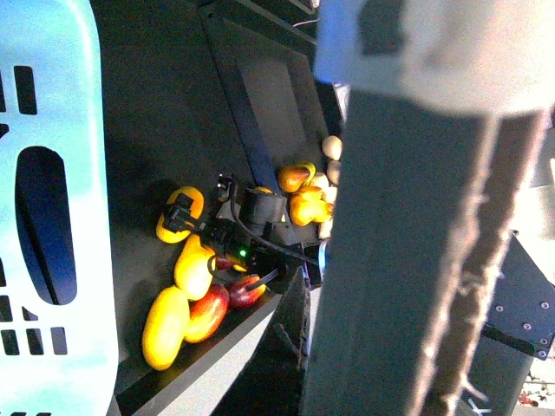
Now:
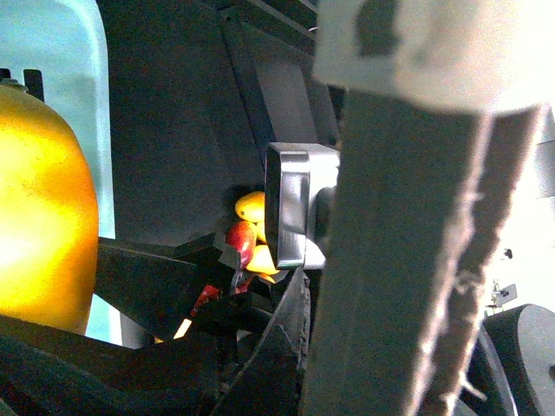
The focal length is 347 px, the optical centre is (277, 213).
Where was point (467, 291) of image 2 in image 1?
on the gripper
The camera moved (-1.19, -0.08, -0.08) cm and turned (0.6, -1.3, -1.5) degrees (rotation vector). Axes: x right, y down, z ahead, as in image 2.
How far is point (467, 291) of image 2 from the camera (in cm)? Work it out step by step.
Same point in image 1: it moves with the camera, so can't triangulate
Depth by eye ≈ 7.3 cm
